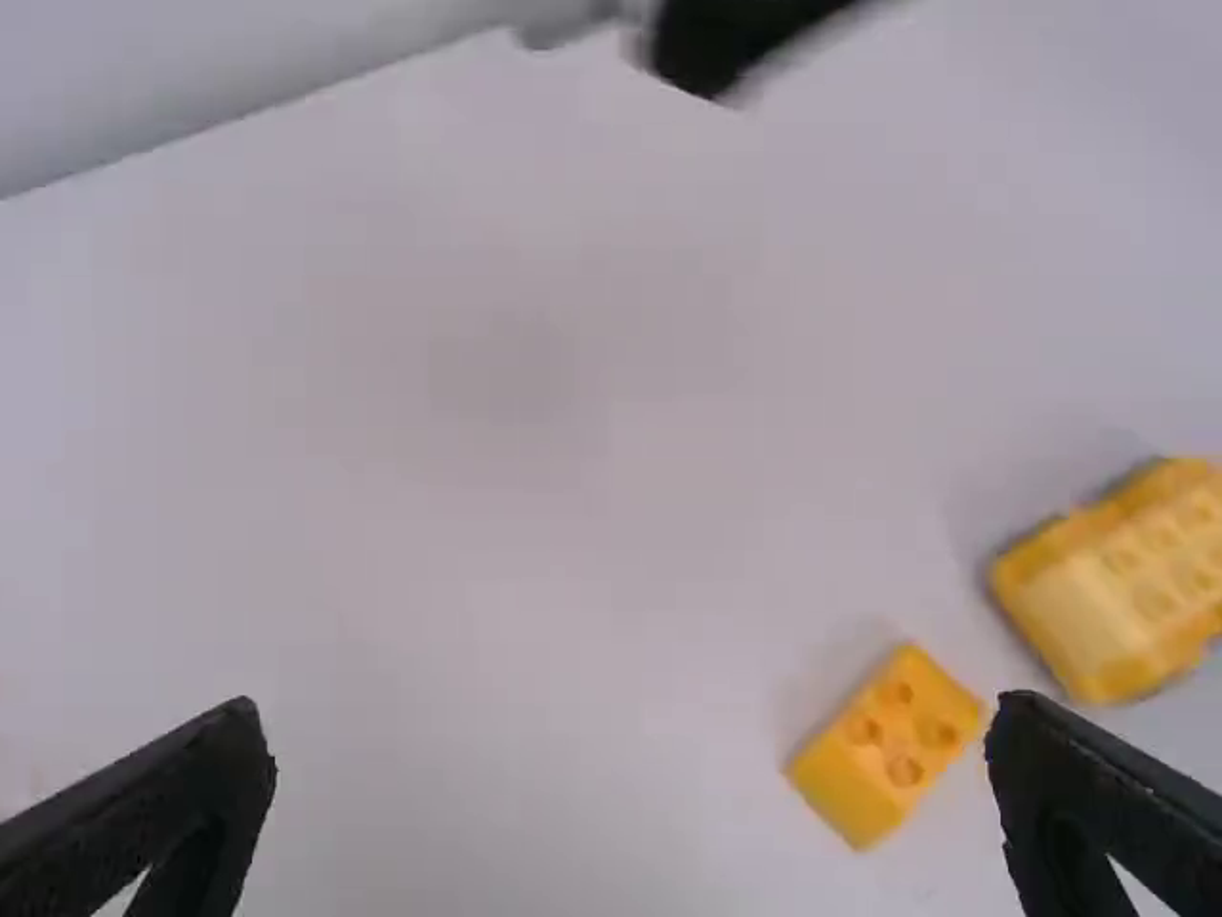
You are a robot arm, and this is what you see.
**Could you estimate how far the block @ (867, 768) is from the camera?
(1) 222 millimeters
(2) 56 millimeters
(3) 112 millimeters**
1

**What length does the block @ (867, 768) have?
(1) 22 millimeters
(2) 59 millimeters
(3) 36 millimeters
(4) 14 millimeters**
2

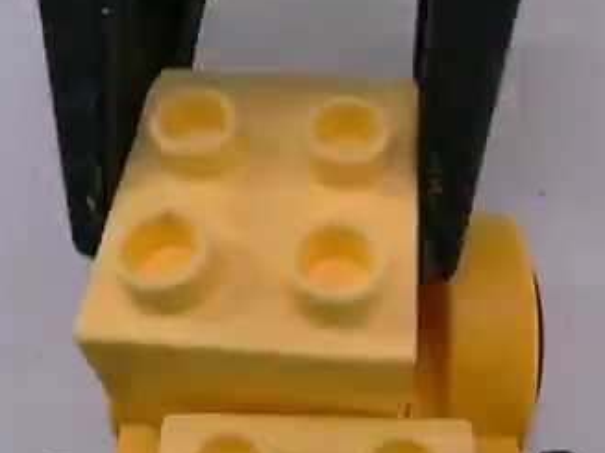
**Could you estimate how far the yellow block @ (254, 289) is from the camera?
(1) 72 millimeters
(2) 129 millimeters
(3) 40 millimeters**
1

